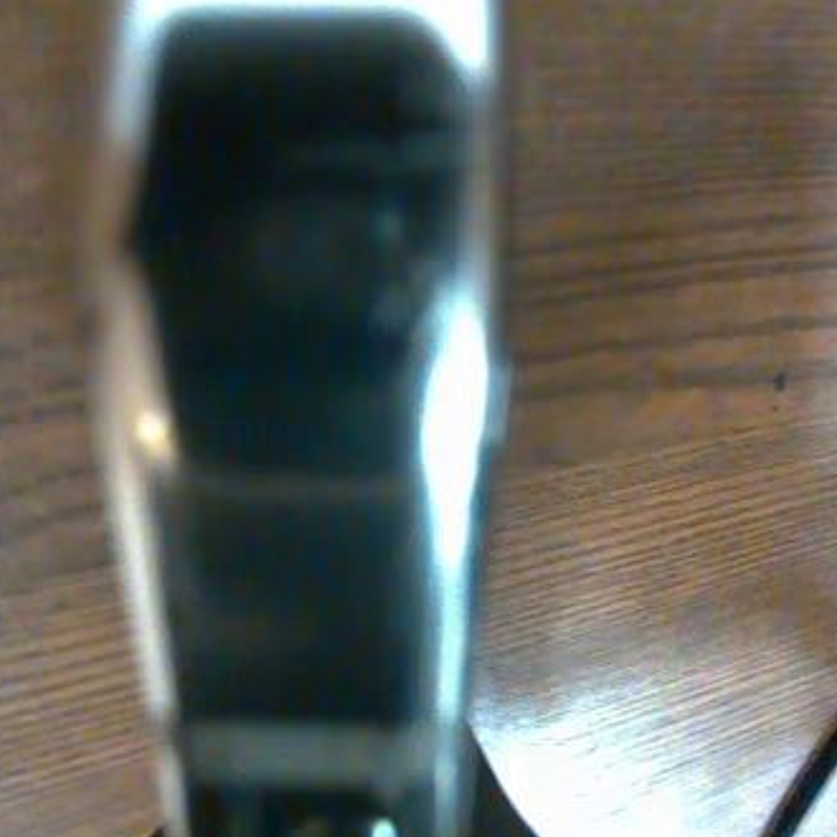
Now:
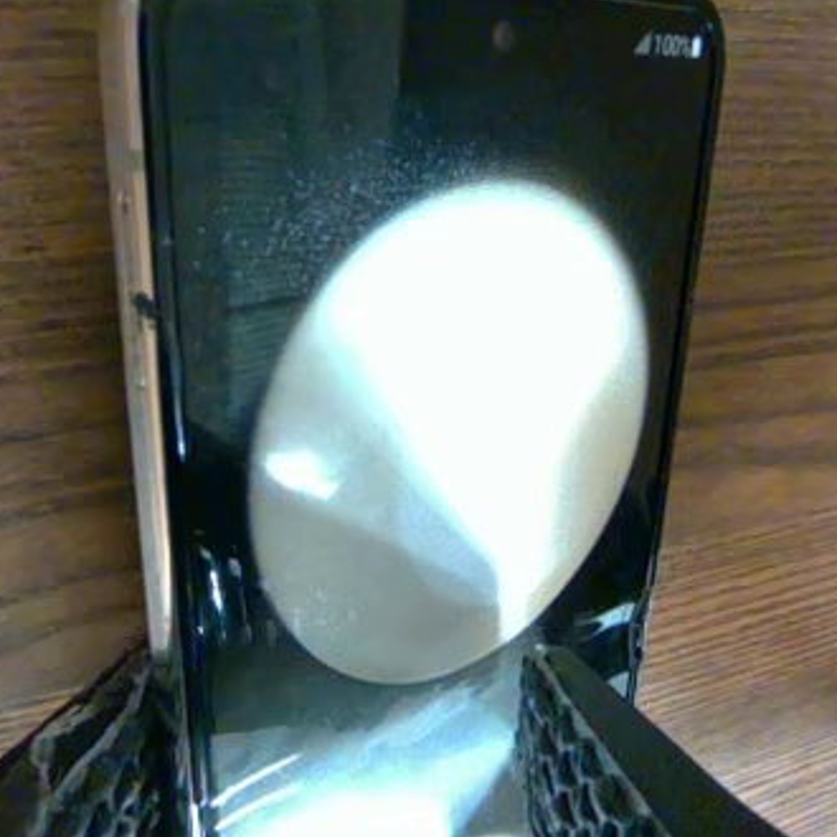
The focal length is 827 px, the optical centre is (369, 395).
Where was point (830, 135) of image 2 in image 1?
[722, 79]
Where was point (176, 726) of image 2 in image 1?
moved
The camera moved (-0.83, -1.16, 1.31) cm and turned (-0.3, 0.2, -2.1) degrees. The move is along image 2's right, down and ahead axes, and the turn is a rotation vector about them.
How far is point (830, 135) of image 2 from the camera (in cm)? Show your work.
Match in image 1: (722, 79)
Lens distortion: small
Corrected for the turn = (722, 79) rotated by (0.3, -0.2, 2.1) degrees = (731, 88)
Parallax in x = 731 - 830 = -99 px
Pixels from centre = 731 - 369 = 362 px
Depth = (focal length * move right - pixels from centre * move ahead) / parallax = (827 * (-0.83) - 362 * 1.31) / (-99) = (-686.41 - 474.22) / (-99) = -1160.63 / (-99) = 11.7 cm
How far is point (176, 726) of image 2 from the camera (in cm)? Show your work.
Match in image 1: it moved, so can't triangulate
Estimated depth: about 8.7 cm
